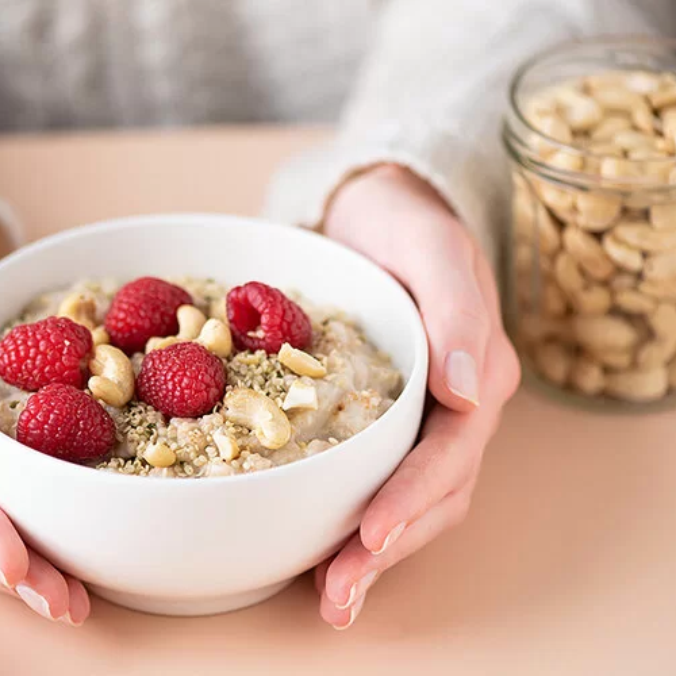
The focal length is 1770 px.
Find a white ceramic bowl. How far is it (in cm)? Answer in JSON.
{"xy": [187, 514], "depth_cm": 42.9}
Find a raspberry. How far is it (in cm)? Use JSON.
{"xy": [43, 353], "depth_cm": 47.1}
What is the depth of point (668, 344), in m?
0.54
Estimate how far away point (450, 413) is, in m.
0.48
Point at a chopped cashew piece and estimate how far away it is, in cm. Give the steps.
Location: (258, 417)
Opposite edges: (227, 394), (288, 440)
Size in the image = sqrt((288 - 227)^2 + (440 - 394)^2) = 76 px
Physical size ≈ 2.0 cm
Distance = focal length * physical size / size in the image = 1770 * 2.0 / 76 = 46.6 cm
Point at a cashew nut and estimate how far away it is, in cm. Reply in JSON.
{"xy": [652, 237], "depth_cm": 52.2}
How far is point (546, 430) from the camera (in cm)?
54.4
